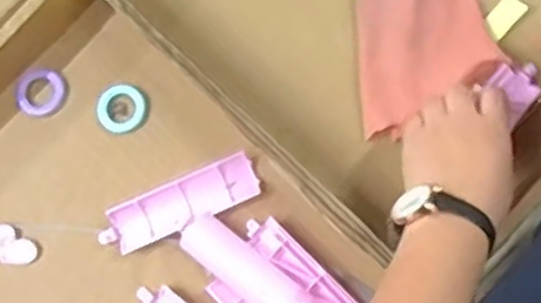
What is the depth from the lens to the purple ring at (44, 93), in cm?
66.7
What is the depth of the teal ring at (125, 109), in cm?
66.5
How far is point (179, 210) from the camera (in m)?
0.64
